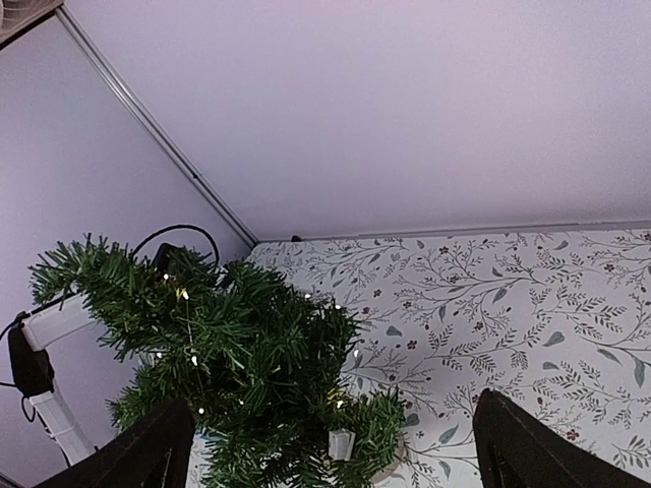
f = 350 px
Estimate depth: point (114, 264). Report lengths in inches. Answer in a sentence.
Looking through the camera, point (114, 264) is about 7.7 inches away.

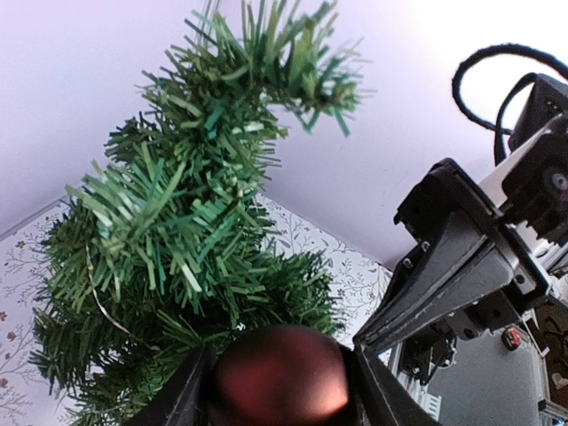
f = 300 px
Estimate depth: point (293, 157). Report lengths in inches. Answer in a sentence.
Looking through the camera, point (293, 157) is about 28.7 inches away.

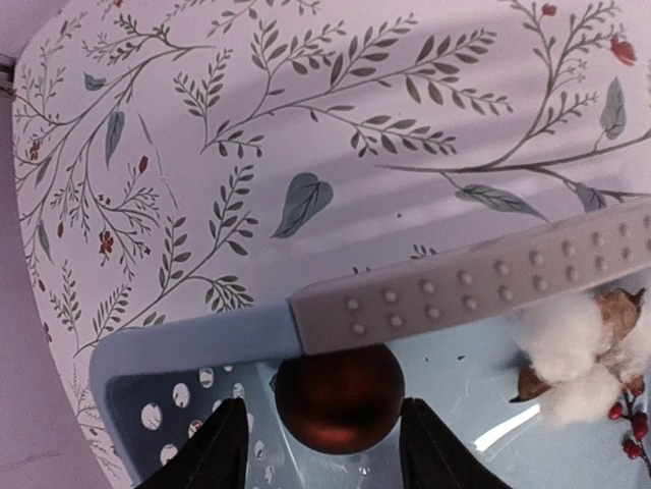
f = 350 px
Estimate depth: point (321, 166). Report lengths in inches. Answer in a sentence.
Looking through the camera, point (321, 166) is about 5.5 inches away.

